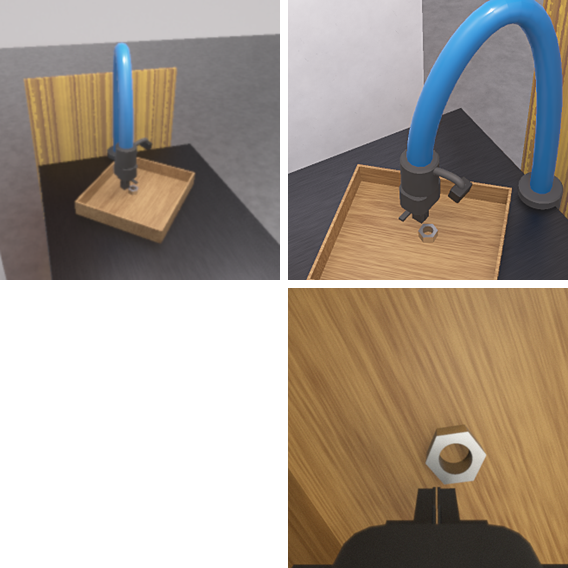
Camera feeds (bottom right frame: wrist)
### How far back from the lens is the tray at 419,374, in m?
0.143

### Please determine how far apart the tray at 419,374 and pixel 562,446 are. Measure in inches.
4.2

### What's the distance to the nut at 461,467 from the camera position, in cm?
14.9

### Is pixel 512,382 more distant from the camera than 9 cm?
yes

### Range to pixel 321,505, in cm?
17.2

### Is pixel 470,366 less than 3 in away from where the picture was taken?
no

